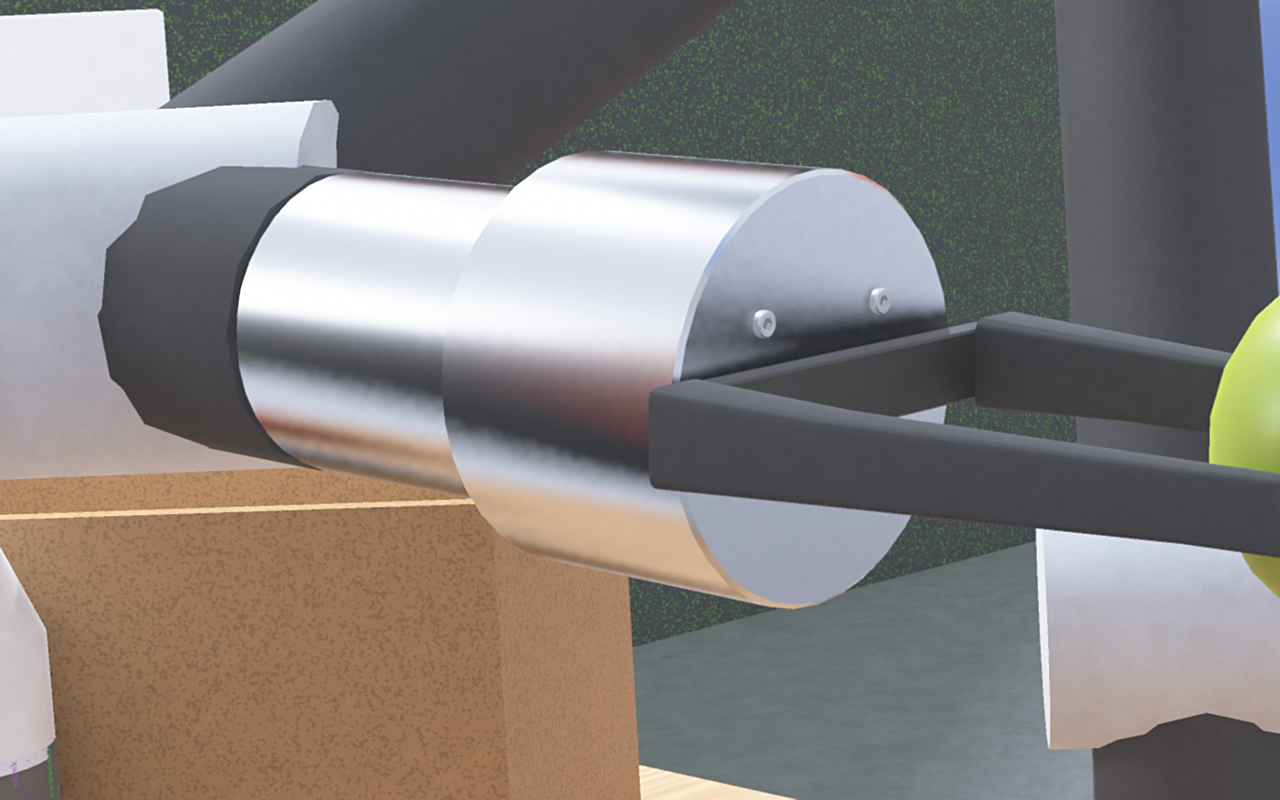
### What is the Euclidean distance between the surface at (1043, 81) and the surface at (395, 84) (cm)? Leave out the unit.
528.6

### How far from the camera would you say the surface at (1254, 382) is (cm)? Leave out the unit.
43.6

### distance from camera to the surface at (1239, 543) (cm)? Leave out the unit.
42.7

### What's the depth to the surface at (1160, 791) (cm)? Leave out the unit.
86.1

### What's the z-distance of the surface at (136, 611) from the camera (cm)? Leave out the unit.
98.1

